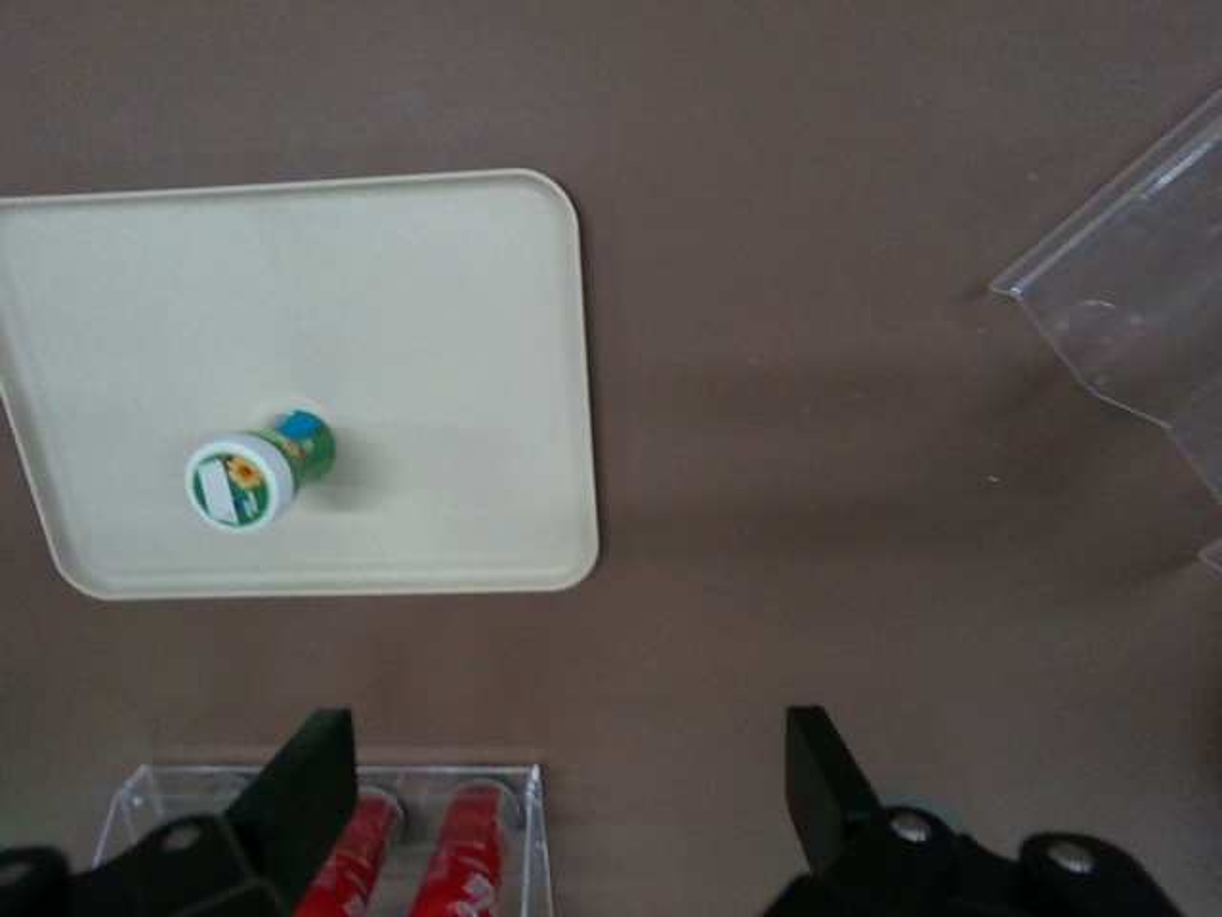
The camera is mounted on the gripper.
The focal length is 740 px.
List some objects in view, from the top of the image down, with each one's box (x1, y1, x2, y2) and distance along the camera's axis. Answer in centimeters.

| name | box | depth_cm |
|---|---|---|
| clear plastic container | [991, 92, 1222, 501] | 43.5 |
| white tray | [0, 170, 598, 598] | 45.6 |
| clear plastic container | [94, 764, 554, 917] | 57.6 |
| red can | [411, 779, 517, 917] | 46.8 |
| red can | [294, 787, 405, 917] | 47.7 |

